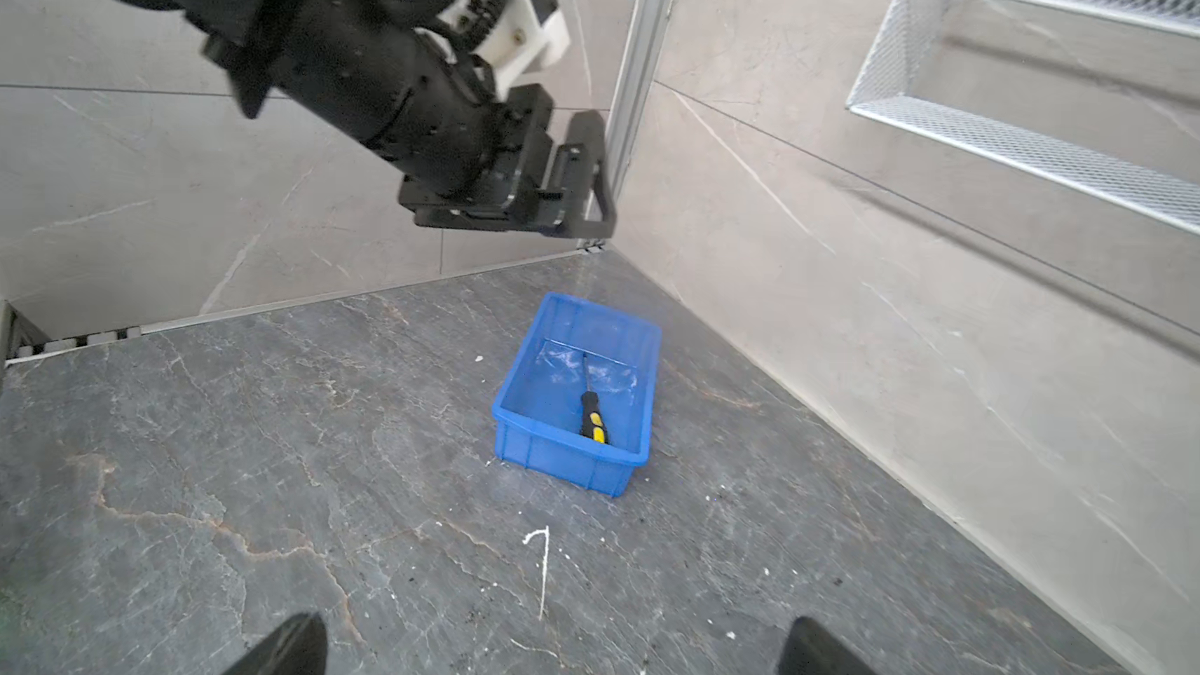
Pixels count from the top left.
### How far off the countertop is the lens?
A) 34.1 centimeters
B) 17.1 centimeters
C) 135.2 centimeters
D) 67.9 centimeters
A)

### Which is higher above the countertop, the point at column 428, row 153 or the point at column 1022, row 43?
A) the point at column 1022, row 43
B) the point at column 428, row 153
A)

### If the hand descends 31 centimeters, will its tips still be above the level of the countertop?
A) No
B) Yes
A)

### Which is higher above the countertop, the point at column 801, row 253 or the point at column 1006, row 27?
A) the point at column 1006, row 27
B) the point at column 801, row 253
A)

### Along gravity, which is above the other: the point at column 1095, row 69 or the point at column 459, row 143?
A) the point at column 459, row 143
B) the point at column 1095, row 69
B)

